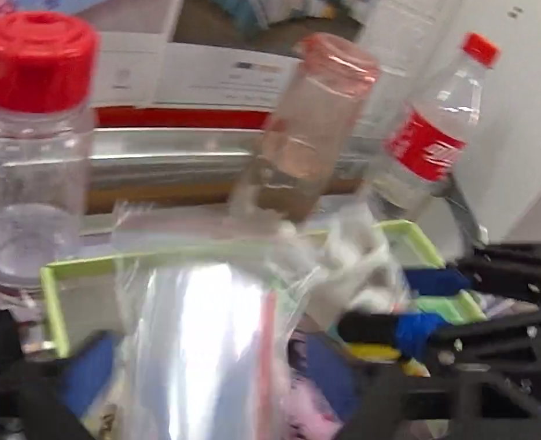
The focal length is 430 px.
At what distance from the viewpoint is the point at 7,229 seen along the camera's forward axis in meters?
0.196

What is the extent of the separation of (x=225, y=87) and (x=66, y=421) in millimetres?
327

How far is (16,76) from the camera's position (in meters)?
0.140

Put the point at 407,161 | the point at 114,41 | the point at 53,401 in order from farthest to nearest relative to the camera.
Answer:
the point at 407,161 → the point at 114,41 → the point at 53,401

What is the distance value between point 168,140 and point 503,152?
0.341 metres

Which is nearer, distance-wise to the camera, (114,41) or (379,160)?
(114,41)

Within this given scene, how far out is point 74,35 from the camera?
0.157 metres

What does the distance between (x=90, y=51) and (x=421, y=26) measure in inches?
15.87

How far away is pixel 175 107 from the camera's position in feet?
1.112

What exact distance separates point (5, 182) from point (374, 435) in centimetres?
18.9

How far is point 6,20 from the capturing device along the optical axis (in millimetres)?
146

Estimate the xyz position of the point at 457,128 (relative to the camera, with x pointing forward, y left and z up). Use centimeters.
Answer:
(32.9, -15.6, 7.5)

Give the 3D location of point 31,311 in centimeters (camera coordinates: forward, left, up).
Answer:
(23.5, 14.7, -5.7)

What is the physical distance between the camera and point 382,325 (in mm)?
193

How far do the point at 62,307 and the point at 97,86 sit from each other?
0.541 ft

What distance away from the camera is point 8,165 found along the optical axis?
0.172 meters

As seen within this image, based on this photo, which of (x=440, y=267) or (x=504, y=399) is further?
(x=440, y=267)

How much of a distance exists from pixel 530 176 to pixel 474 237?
100 millimetres

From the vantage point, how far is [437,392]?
0.287 feet

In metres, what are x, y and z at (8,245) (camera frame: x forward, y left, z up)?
(0.203, 0.140, -0.013)

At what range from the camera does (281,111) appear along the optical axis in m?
0.278

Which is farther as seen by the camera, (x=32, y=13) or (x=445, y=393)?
(x=32, y=13)

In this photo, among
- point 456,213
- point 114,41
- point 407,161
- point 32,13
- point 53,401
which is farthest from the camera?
point 456,213
